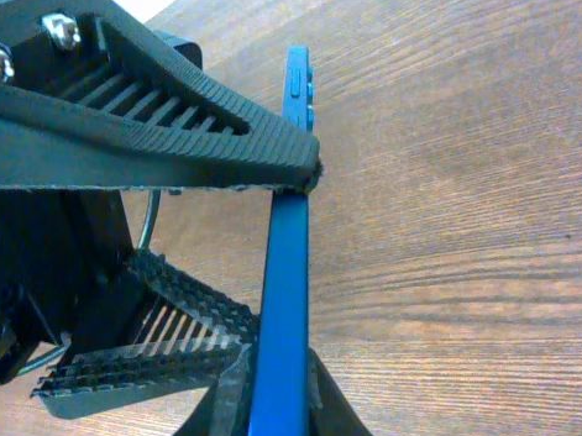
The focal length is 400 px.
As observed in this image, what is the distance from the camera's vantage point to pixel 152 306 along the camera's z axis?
15.2 centimetres

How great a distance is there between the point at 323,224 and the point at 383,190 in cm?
4.6

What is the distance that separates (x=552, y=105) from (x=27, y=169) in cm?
24.0

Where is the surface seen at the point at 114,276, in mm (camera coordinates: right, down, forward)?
(-69, 23, 154)

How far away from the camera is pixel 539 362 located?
0.183 meters

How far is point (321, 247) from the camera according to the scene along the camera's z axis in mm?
268

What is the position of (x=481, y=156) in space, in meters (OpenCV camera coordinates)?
(0.106, -0.035, 0.227)

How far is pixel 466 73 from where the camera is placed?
0.248 m

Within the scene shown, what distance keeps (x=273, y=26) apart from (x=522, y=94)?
0.235 m

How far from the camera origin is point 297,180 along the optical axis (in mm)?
82

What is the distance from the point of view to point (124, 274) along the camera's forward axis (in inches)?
6.12

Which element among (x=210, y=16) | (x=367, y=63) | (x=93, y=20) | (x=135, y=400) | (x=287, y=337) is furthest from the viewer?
(x=210, y=16)

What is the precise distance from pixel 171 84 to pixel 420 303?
0.180 metres

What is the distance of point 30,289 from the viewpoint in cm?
11.5

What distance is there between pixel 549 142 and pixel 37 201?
230 millimetres

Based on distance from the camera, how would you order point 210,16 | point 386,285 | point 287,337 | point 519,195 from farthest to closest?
1. point 210,16
2. point 386,285
3. point 519,195
4. point 287,337

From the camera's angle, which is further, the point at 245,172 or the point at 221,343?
the point at 221,343

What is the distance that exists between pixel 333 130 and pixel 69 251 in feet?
0.679

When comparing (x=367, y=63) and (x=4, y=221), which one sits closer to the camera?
(x=4, y=221)

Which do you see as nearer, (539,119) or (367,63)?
(539,119)

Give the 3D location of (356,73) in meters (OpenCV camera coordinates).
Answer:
(0.048, -0.107, 0.298)

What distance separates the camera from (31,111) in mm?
65

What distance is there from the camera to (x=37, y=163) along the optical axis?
2.67 inches
